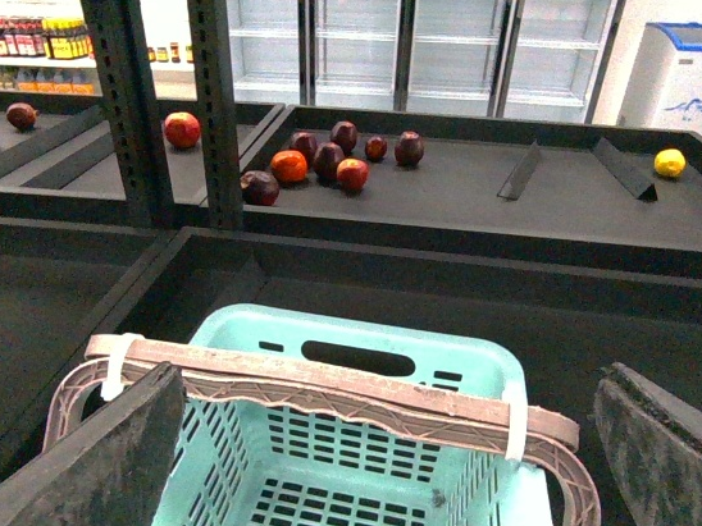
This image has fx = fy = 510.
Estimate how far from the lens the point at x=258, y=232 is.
999 millimeters or so.
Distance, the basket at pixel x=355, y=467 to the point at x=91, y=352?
It's about 337 millimeters.
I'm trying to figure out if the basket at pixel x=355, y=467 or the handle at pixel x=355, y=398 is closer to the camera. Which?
The handle, I think.
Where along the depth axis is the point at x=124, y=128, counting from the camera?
Around 824 millimeters.
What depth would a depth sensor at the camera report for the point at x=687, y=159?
Roughly 1464 millimeters.
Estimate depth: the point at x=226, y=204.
The camera is 880 millimeters from the point at x=226, y=204.
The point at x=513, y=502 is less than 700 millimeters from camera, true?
Yep
